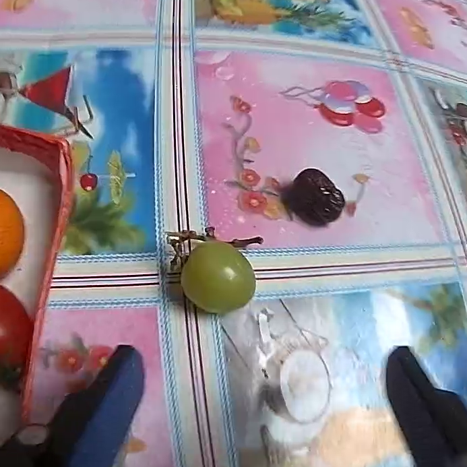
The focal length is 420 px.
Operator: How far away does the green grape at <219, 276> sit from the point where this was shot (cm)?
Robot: Along the camera's viewing axis, the green grape at <219, 276> is 14.5 cm out.
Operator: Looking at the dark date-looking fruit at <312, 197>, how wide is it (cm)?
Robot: Width-wise, the dark date-looking fruit at <312, 197> comes in at 2.5 cm.
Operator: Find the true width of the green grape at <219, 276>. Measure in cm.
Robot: In reality, the green grape at <219, 276> is 2.7 cm wide.
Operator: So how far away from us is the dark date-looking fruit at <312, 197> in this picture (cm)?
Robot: The distance from the camera to the dark date-looking fruit at <312, 197> is 18.0 cm.
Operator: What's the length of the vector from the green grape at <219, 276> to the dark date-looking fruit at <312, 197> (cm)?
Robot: The distance from the green grape at <219, 276> to the dark date-looking fruit at <312, 197> is 5.9 cm.
